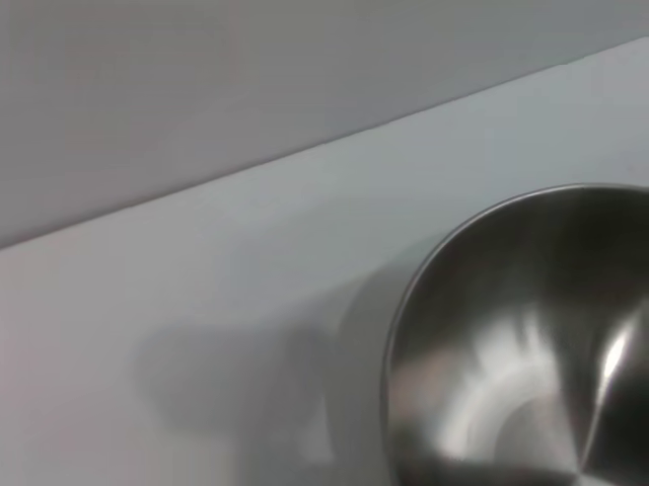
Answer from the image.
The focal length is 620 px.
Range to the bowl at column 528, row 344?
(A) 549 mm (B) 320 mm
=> (B)
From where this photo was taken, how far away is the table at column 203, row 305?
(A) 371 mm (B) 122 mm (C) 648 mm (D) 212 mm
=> (A)
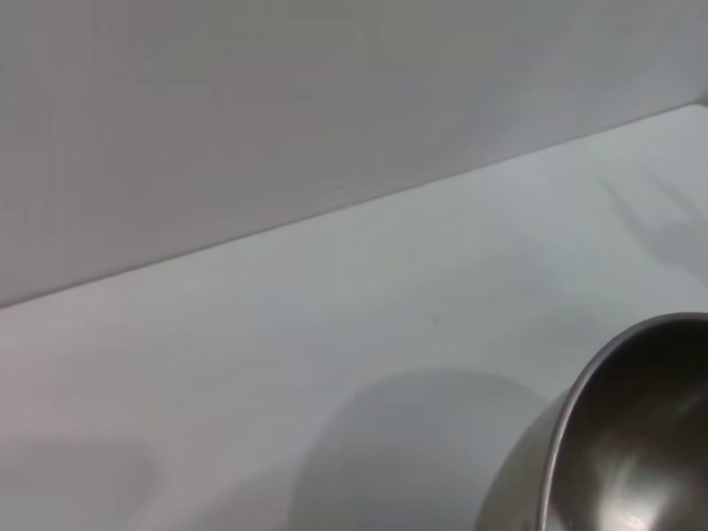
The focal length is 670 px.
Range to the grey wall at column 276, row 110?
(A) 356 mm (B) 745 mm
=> (A)
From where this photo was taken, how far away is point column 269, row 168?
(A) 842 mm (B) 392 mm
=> (B)
